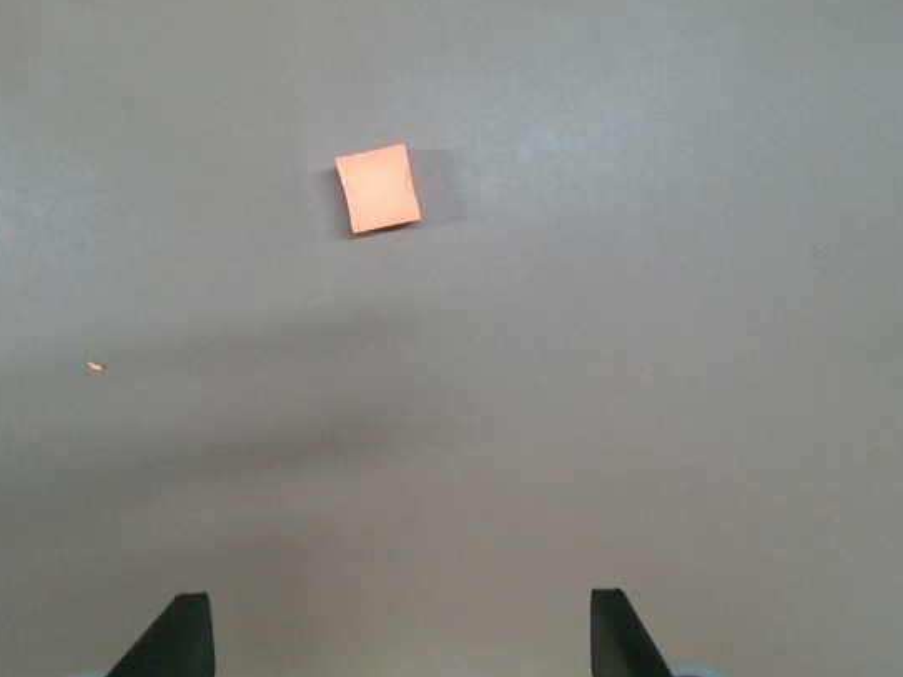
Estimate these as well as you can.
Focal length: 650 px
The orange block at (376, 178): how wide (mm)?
Approx. 59 millimetres
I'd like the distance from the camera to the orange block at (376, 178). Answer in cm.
Approx. 55.5 centimetres
